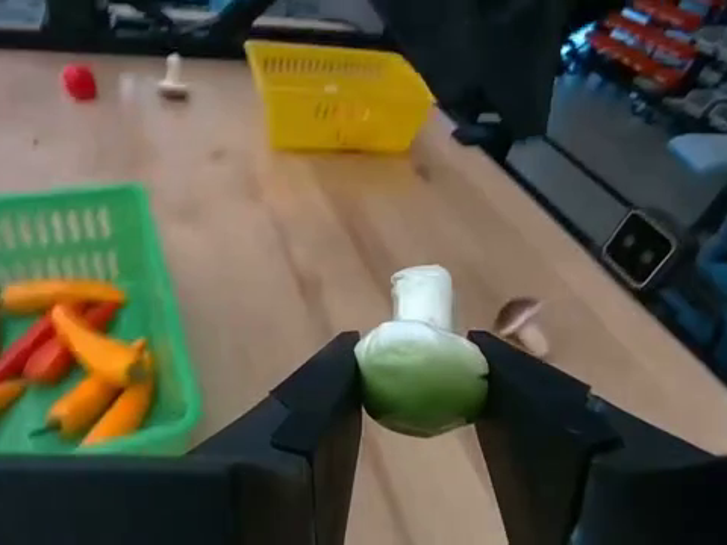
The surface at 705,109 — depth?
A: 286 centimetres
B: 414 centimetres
A
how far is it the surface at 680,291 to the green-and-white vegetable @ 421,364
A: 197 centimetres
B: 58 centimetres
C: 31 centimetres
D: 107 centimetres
C
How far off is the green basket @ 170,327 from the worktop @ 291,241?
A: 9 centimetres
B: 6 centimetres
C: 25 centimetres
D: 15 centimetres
D
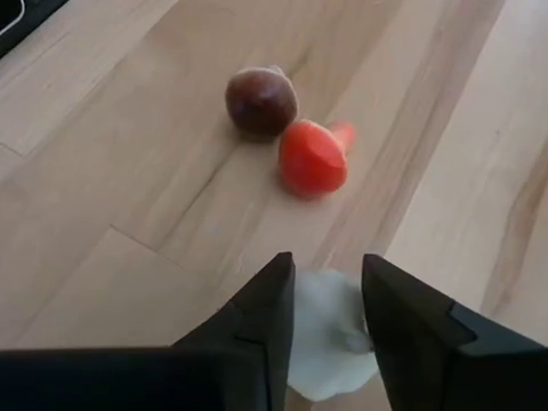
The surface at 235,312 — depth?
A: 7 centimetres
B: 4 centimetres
A
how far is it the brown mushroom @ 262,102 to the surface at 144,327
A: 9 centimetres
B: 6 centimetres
A
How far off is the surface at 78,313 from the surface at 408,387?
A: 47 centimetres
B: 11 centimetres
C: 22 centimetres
B
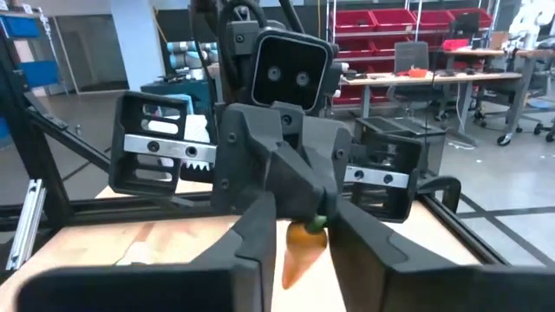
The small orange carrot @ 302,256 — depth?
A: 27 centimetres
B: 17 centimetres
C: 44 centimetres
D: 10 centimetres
D
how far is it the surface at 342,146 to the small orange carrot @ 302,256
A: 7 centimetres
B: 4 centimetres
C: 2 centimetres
A
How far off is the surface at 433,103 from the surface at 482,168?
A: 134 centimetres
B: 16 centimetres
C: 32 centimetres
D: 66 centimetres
A
